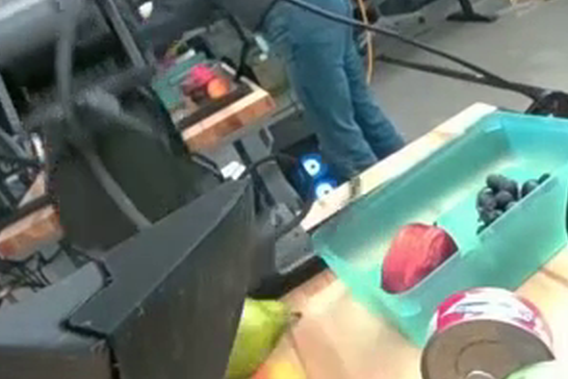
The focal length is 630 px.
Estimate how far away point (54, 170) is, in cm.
30.2
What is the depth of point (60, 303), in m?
0.065
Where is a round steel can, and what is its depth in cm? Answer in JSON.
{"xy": [490, 337], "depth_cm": 38.2}
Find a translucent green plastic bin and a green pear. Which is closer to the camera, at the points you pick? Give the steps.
Translucent green plastic bin: at (518, 147), depth ~ 69.7 cm
Green pear: at (266, 314), depth ~ 58.8 cm
Depths: 58.8 < 69.7
Closer to the camera: green pear
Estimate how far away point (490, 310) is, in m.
0.385
